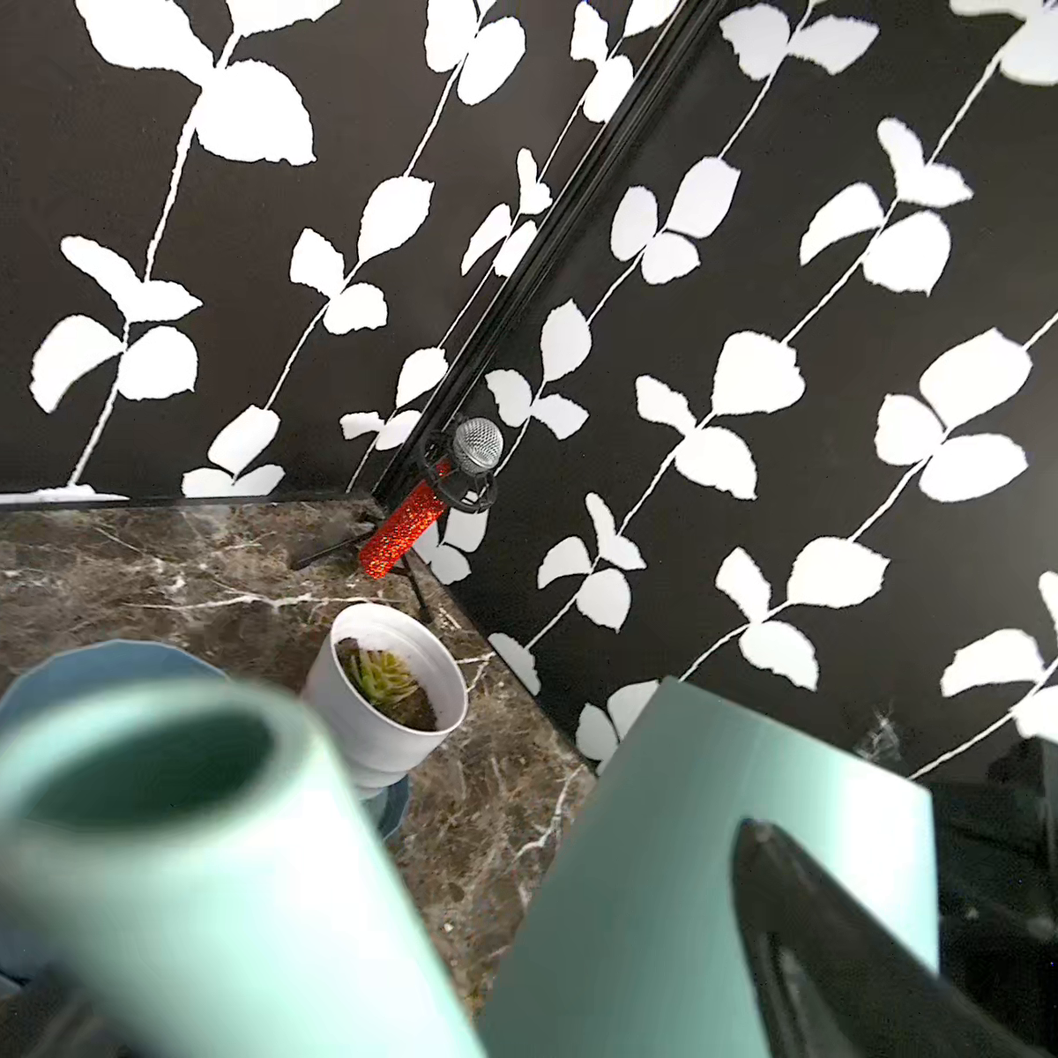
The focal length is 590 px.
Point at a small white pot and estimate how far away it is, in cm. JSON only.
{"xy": [379, 743], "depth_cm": 43.9}
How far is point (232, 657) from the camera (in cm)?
54.7
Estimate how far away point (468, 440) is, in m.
0.59
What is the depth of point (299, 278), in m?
0.60
